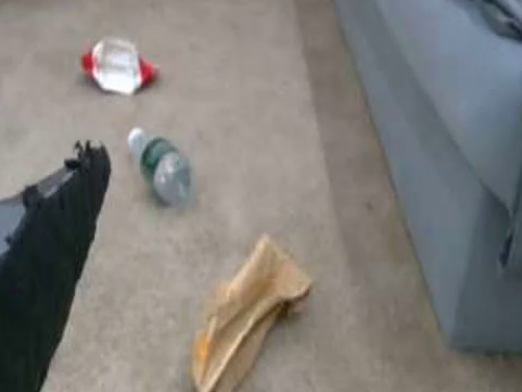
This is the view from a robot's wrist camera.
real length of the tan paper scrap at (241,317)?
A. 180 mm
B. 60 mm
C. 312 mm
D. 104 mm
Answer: A
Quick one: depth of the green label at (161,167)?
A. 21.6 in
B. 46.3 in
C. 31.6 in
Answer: C
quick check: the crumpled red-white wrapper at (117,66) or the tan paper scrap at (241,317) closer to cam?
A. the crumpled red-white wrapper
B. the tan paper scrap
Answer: B
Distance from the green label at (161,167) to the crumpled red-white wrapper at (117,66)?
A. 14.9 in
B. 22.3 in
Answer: A
